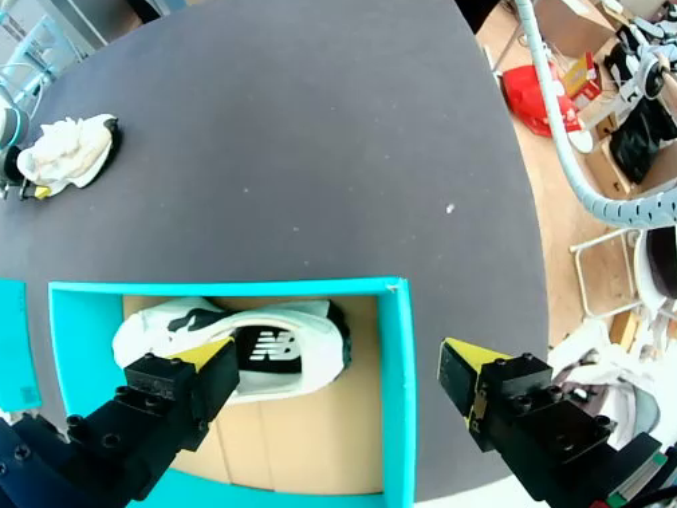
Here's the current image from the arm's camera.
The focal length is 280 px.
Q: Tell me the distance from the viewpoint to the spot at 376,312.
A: 313 mm
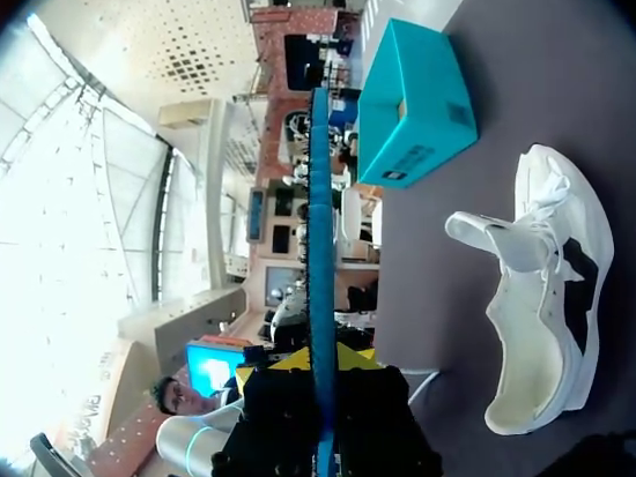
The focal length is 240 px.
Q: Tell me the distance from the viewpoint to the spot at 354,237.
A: 1725 mm
